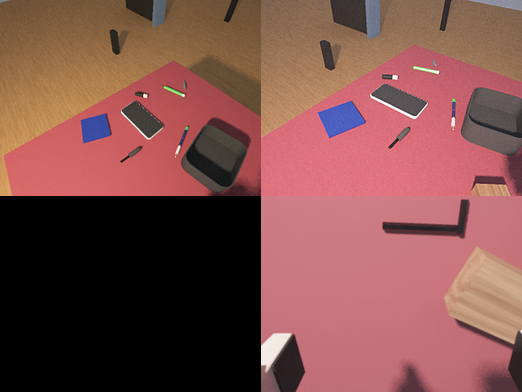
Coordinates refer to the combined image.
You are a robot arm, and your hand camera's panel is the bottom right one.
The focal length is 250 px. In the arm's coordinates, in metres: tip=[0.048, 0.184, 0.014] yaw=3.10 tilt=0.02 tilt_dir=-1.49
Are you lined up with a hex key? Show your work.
Hex key: pixel (433, 227)
Where the gripper would land: (405, 266)
Error right in the image ≈ 0.020 m
Error up in the image ≈ 0.031 m
Image right, in the arm's axes = (cos(yaw), sin(yaw)) = (cos(3.10), sin(3.10)) = (-0.999, 0.042)
Image up, in the arm's axes = (-sin(yaw), cos(yaw)) = (-0.042, -0.999)
Move = error right * image right + error up * image up = 0.020 * (-0.999, 0.042) + 0.031 * (-0.042, -0.999) = (-0.021, -0.030) m
New position = tip + move = (0.048, 0.184) + (-0.021, -0.030) = (0.027, 0.154) m
Length of the move = sqrt((-0.021)^2 + (-0.030)^2) = 0.037 m
Lined up (within 0.02 m)? 0.037 >= 0.02, so no
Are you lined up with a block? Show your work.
Block: pixel (501, 298)
Where the gripper would land: (405, 266)
Error right in the image ≈ 0.069 m
Error up in the image ≈ -0.014 m
Image right, in the arm's axes = (cos(yaw), sin(yaw)) = (cos(3.10), sin(3.10)) = (-0.999, 0.042)
Image up, in the arm's axes = (-sin(yaw), cos(yaw)) = (-0.042, -0.999)
Move = error right * image right + error up * image up = 0.069 * (-0.999, 0.042) + (-0.014) * (-0.042, -0.999) = (-0.068, 0.017) m
New position = tip + move = (0.048, 0.184) + (-0.068, 0.017) = (-0.020, 0.201) m
Length of the move = sqrt((-0.068)^2 + 0.017^2) = 0.070 m
Lined up (within 0.02 m)? 0.070 >= 0.02, so no
